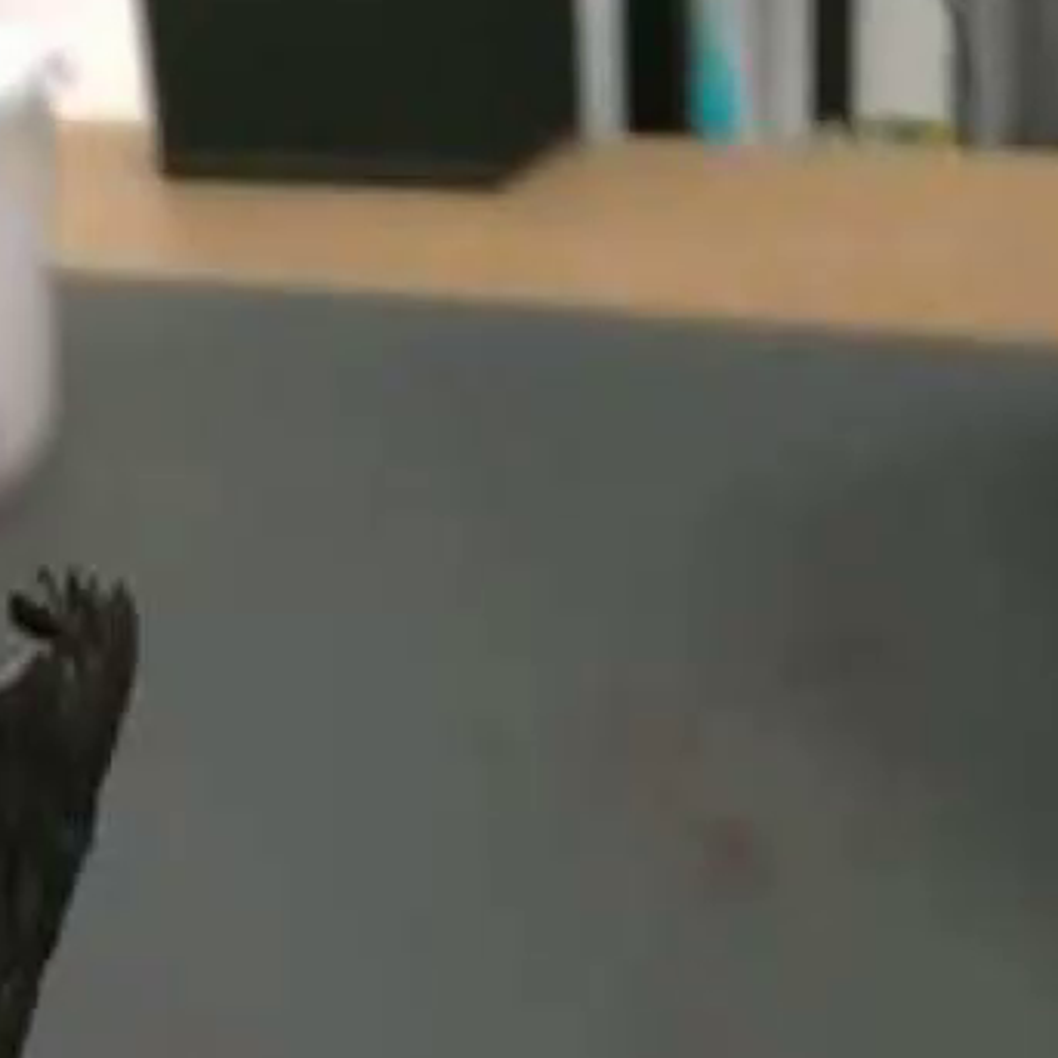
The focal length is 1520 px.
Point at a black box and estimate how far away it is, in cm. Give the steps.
Position in the image: (325, 41)
Edges: (149, 46), (575, 46)
Apparent size = 575 − 149 = 426 px
Physical size ≈ 21.8 cm
Depth = focal length × physical size / apparent size = 1520 × 21.8 / 426 = 77.8 cm
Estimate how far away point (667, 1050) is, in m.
0.266
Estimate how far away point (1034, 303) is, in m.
0.576
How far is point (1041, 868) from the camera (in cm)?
30.0
